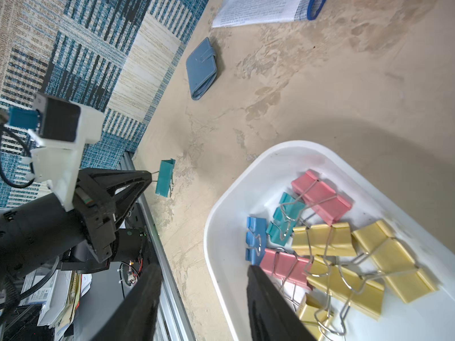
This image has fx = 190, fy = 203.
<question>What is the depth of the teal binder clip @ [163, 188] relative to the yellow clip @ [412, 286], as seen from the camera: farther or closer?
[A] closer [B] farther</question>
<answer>[B]</answer>
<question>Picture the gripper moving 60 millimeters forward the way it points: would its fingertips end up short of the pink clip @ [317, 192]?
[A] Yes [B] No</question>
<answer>[A]</answer>
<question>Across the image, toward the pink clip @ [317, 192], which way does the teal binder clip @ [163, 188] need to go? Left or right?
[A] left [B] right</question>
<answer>[B]</answer>
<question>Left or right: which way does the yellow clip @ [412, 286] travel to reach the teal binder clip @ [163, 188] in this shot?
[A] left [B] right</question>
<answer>[A]</answer>
